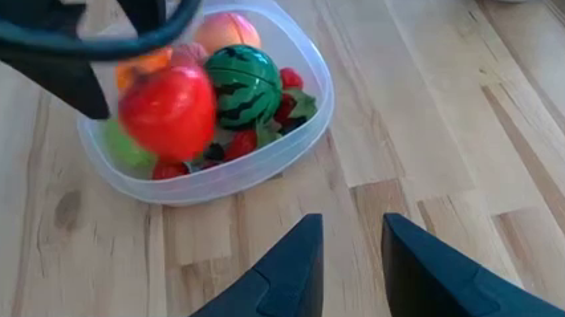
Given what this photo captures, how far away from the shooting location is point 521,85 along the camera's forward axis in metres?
0.355

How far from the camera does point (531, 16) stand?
40.2 centimetres

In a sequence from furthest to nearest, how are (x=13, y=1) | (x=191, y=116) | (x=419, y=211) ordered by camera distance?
(x=419, y=211), (x=191, y=116), (x=13, y=1)

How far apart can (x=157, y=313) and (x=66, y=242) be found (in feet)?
0.278

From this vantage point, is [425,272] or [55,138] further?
[55,138]

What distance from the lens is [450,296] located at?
0.063m

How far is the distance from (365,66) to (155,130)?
0.657ft

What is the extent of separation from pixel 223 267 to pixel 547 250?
0.215 metres

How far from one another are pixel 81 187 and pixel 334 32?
25.2 centimetres

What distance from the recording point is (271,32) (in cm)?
34.9

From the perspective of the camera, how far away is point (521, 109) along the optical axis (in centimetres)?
34.0

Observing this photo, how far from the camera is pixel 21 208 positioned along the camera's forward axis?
0.319 meters

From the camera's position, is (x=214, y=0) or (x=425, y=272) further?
(x=214, y=0)

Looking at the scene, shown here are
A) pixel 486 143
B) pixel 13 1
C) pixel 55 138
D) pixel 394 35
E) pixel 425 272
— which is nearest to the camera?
pixel 425 272

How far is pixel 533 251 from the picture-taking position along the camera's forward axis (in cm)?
27.4

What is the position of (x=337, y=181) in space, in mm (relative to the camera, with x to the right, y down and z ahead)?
(41, 16, 314)

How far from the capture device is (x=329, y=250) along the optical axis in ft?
0.935

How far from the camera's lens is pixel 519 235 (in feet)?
0.922

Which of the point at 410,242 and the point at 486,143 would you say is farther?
the point at 486,143

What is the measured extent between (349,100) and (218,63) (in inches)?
4.71

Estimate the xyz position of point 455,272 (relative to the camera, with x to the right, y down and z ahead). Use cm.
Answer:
(2.9, 1.9, 7.1)

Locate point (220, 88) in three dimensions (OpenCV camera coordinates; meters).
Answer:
(-0.039, -0.046, 0.285)

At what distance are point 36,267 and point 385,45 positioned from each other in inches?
12.75
